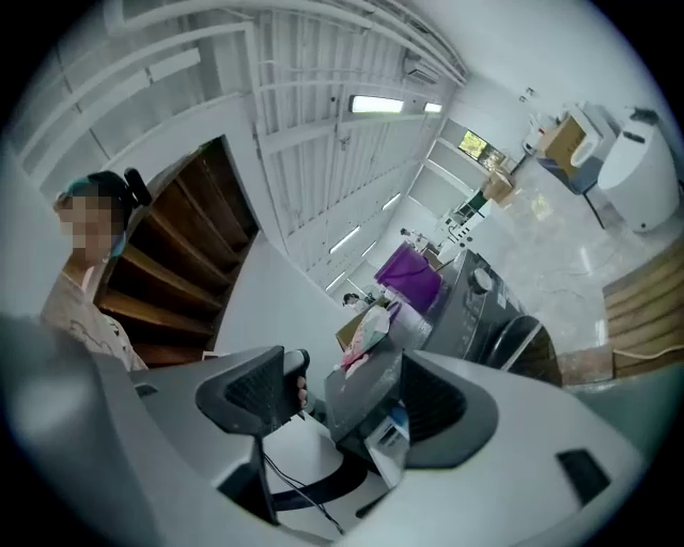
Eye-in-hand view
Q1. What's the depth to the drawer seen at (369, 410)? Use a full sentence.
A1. The range from the camera to the drawer seen at (369, 410) is 23.0 cm.

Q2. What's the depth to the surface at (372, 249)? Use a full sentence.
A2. The range from the camera to the surface at (372, 249) is 583.6 cm.

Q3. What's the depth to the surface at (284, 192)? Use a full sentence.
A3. The range from the camera to the surface at (284, 192) is 193.7 cm.

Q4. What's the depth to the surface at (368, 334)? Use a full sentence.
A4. The range from the camera to the surface at (368, 334) is 52.5 cm.

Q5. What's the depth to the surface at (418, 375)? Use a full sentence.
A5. The range from the camera to the surface at (418, 375) is 8.2 cm.

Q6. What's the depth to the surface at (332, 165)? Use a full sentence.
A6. The range from the camera to the surface at (332, 165) is 223.3 cm.

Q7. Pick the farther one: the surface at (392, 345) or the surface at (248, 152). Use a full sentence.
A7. Of the surface at (392, 345) and the surface at (248, 152), the camera is farther from the surface at (248, 152).

